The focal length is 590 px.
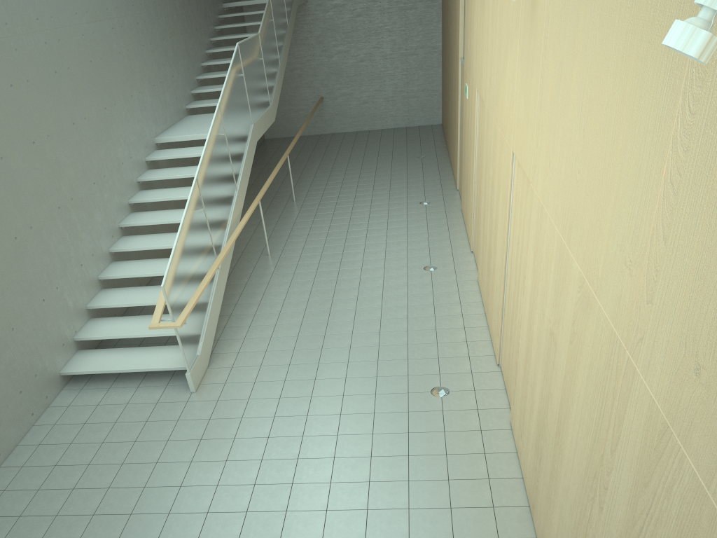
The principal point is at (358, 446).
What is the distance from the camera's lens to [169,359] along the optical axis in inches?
255

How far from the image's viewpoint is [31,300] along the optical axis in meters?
6.05

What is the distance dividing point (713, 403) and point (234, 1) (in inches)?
627

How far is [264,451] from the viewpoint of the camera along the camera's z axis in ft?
17.5

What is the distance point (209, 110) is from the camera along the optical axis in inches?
455

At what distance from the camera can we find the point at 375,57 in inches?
576

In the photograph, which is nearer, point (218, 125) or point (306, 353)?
point (306, 353)

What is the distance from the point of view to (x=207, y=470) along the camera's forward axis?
5206mm

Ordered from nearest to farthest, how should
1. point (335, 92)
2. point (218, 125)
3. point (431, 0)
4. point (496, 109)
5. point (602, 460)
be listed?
point (602, 460)
point (496, 109)
point (218, 125)
point (431, 0)
point (335, 92)

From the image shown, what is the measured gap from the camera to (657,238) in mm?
1997

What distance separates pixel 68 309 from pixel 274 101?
594cm

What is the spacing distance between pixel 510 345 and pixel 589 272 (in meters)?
2.63

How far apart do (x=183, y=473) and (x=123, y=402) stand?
152 cm

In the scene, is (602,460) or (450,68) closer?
(602,460)

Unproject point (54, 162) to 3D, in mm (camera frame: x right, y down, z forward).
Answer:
(-3327, -3108, 6506)

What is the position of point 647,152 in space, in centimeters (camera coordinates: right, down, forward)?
(100, -102, 206)

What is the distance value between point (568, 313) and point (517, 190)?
2089mm

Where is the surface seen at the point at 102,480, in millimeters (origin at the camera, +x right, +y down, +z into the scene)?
(-2249, 290, 5228)

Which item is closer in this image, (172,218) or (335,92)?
(172,218)

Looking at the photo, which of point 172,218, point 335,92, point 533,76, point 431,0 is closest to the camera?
point 533,76

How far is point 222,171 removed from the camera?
7391 mm

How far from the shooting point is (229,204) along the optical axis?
7.63 meters

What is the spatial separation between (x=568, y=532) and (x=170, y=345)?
5014 millimetres
